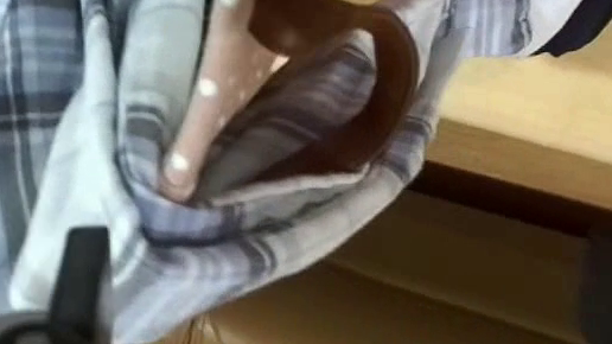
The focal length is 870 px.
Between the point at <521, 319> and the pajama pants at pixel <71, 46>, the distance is 79 cm.
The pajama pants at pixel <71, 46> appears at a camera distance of 30 cm.
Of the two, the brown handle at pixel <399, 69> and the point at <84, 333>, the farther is the brown handle at pixel <399, 69>.
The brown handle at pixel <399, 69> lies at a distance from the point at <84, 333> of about 19 cm.
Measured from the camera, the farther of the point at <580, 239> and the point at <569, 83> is the point at <580, 239>.
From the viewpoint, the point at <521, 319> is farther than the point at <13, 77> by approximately 69 cm.
